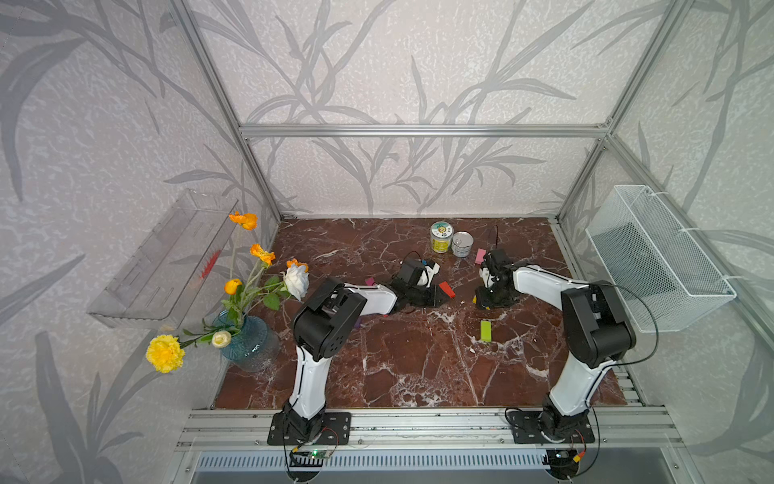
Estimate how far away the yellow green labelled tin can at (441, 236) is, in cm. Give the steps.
Physical size ~ 12.6 cm
Edge pixels: (441, 220), (441, 253)
Apparent size = 253 - 220 = 33 px
Focal length ~ 300 px
Distance = focal length * physical size / apparent size = 300 * 12.6 / 33 = 114.5 cm
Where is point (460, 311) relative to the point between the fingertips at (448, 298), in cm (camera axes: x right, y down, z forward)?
4.2, 4.4, 2.0
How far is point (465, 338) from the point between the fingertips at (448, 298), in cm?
12.9
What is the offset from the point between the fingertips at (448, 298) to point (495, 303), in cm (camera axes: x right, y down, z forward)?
12.7, -0.2, -7.9
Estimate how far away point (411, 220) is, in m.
1.229
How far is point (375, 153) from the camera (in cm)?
105.3
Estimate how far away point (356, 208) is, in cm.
125.1
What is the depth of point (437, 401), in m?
0.796
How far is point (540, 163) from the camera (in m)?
1.091
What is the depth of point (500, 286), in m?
0.755
